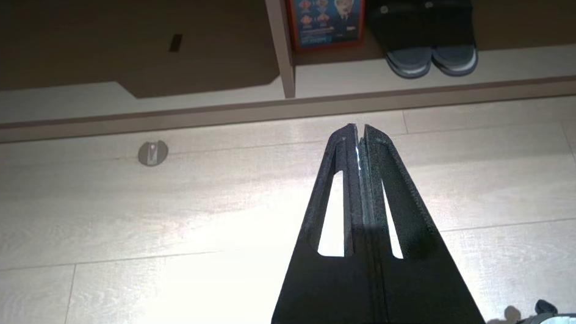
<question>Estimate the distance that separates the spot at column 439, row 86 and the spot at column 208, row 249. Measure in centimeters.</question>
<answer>around 51.4 cm</answer>
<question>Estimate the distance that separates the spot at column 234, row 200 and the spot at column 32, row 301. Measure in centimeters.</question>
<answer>around 38.1 cm</answer>
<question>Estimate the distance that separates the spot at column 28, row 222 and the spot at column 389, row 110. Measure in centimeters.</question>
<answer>around 71.9 cm</answer>
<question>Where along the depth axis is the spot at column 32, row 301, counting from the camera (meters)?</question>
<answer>around 0.723 m</answer>
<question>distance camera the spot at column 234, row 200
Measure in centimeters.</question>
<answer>around 74.9 cm</answer>
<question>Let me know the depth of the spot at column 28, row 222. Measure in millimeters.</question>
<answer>around 781 mm</answer>
